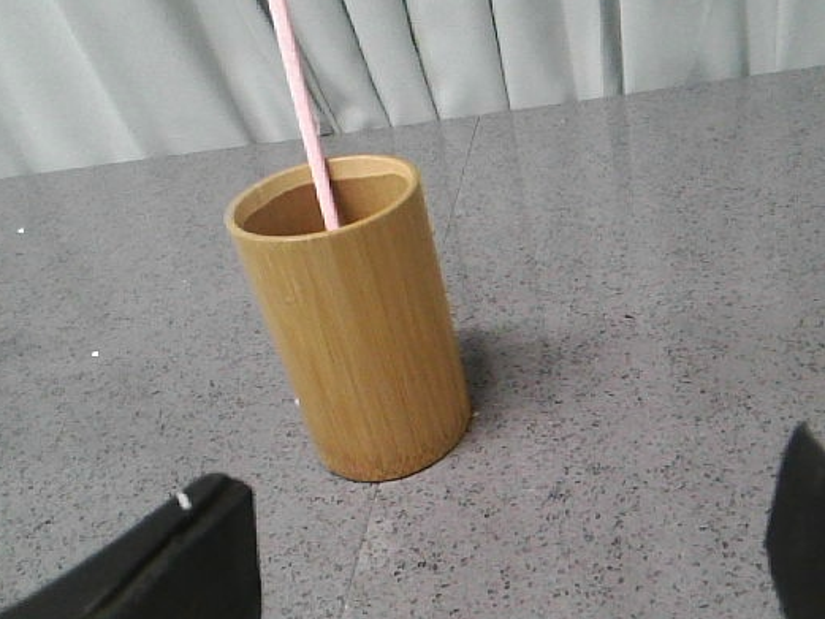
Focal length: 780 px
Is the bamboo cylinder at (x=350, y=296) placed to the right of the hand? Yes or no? no
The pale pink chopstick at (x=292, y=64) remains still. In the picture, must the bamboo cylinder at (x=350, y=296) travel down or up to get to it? up
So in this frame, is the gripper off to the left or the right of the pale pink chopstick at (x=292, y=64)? right
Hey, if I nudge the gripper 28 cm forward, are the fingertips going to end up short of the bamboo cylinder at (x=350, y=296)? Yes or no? no
